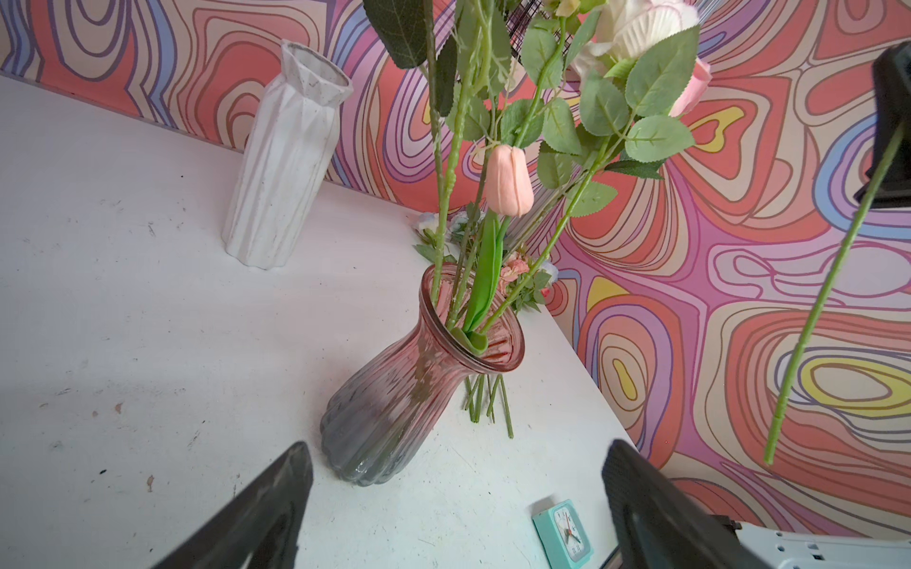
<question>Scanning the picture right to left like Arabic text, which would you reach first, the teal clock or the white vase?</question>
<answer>the teal clock</answer>
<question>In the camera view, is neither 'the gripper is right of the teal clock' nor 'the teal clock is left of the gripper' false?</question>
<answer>no</answer>
